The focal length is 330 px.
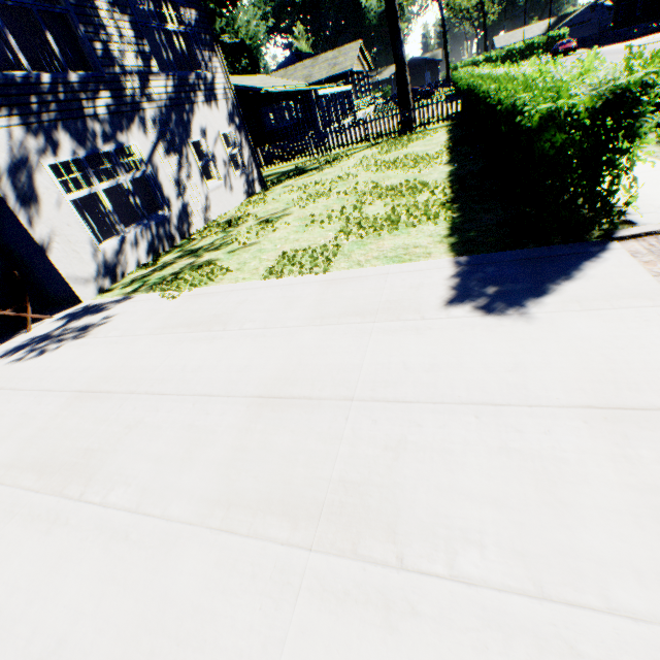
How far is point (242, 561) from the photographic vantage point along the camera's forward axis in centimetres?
214

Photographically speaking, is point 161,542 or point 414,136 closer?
point 161,542

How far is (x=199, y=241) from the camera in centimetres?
984

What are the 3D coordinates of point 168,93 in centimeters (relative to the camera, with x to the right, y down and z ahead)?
(-505, -740, 1032)

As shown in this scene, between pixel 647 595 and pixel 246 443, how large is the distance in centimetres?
264

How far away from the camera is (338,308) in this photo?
4480 mm

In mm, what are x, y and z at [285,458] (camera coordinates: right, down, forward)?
(-369, 1055, 2713)

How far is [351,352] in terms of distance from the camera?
364 centimetres

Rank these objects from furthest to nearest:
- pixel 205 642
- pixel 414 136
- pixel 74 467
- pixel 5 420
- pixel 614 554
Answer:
pixel 414 136
pixel 5 420
pixel 74 467
pixel 205 642
pixel 614 554

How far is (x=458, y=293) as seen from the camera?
4.05 metres

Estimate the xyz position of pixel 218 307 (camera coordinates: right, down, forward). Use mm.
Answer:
(-1873, -371, 5523)

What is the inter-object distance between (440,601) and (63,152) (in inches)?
404

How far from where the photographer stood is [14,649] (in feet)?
6.75

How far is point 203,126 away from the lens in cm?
1173

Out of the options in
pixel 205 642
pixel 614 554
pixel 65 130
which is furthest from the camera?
pixel 65 130

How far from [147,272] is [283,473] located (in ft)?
25.4

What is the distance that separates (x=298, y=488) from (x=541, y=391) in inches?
80.4

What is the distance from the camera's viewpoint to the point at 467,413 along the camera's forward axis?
103 inches

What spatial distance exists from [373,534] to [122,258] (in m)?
9.24

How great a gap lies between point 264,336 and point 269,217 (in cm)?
686

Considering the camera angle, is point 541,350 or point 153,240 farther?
point 153,240

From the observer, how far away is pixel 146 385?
414cm

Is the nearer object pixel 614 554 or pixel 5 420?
pixel 614 554
